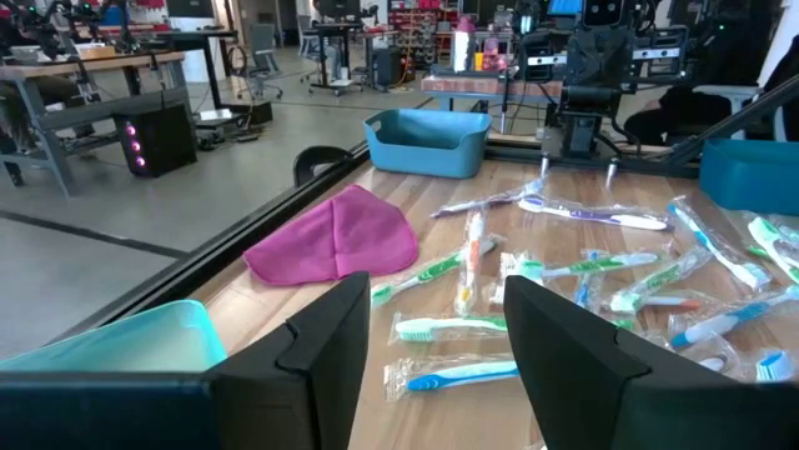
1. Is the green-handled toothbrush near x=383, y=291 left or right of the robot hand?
left
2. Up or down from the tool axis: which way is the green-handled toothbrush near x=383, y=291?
down
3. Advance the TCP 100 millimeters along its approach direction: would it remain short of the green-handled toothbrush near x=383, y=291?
yes
